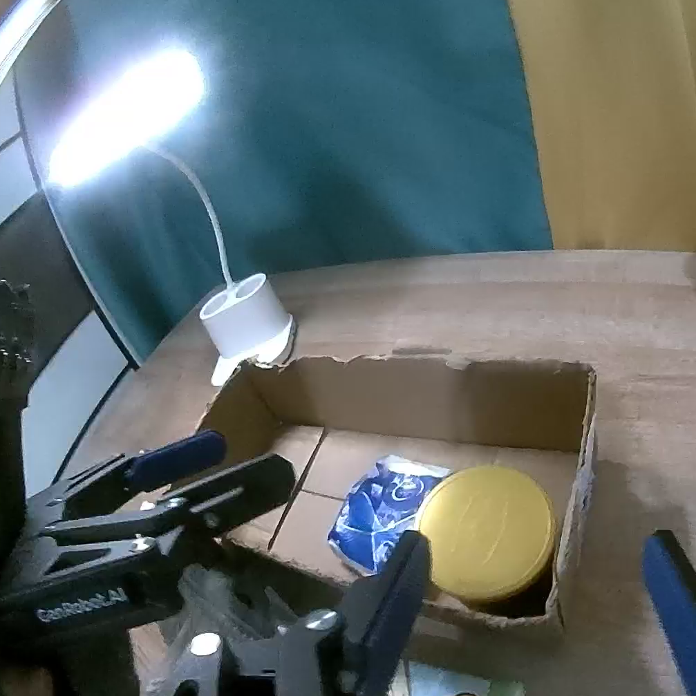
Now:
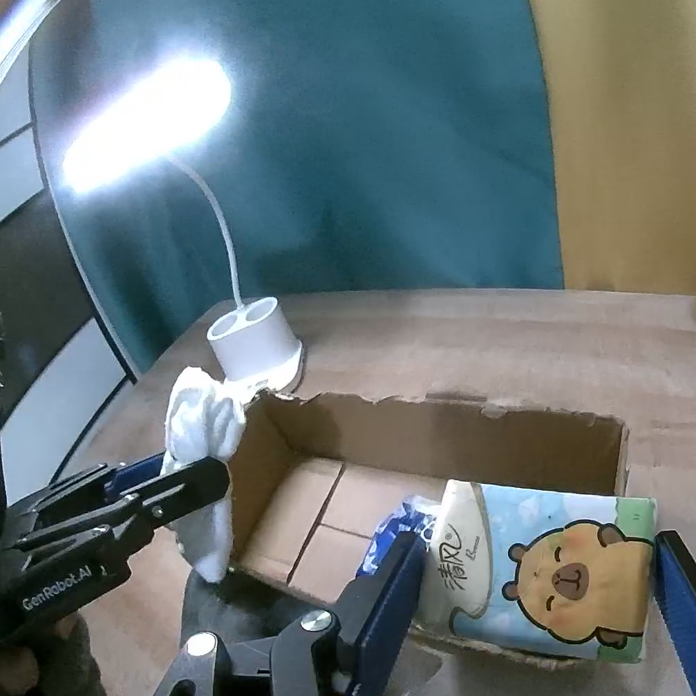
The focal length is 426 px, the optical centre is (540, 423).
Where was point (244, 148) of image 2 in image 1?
[228, 132]
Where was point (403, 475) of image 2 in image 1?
[380, 436]
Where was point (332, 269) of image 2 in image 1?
[321, 244]
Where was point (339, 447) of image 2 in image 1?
[318, 412]
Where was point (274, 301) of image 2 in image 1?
[262, 277]
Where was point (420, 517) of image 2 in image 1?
[392, 476]
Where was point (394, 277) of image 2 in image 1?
[382, 247]
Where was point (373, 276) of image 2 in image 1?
[361, 248]
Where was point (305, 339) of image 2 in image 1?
[296, 313]
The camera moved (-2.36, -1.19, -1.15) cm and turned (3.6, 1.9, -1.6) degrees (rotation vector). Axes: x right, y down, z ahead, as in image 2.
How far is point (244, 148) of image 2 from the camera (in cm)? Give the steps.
Same point in image 1: (228, 132)
Lens distortion: too large to triangulate
Depth by eye ≈ 34.1 cm
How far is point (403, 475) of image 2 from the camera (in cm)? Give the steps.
Same point in image 1: (380, 436)
Lens distortion: too large to triangulate
Depth by eye ≈ 28.2 cm
